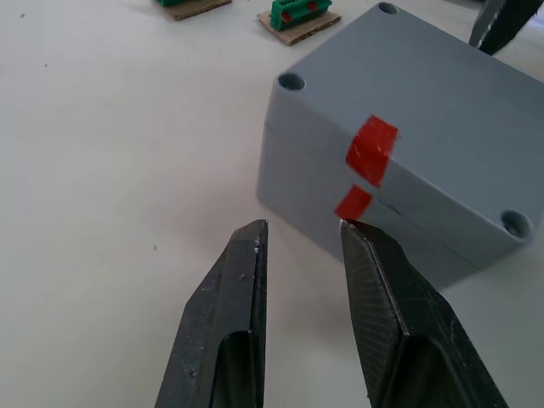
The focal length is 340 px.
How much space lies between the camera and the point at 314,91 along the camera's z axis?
9.0 centimetres

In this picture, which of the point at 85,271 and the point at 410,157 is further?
the point at 85,271

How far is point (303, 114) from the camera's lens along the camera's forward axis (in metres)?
0.090

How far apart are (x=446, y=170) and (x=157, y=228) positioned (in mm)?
92

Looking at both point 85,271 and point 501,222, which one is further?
point 85,271

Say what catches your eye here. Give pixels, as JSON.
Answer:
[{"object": "lid", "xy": [442, 119]}]

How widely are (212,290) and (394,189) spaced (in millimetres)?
52

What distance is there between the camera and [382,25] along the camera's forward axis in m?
0.112

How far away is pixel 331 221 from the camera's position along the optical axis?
110 millimetres

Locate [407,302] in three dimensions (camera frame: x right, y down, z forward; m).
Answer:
(0.026, 0.019, 0.062)

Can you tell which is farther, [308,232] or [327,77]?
[308,232]

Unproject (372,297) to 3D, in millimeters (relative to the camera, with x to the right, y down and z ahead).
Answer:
(21, 20, 70)

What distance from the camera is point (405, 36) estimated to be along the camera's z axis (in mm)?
111

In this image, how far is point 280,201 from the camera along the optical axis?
0.121 m

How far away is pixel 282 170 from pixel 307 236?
0.030 metres

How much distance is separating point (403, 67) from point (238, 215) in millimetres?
74

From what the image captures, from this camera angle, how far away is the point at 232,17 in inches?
7.77

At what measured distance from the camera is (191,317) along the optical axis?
6.3cm
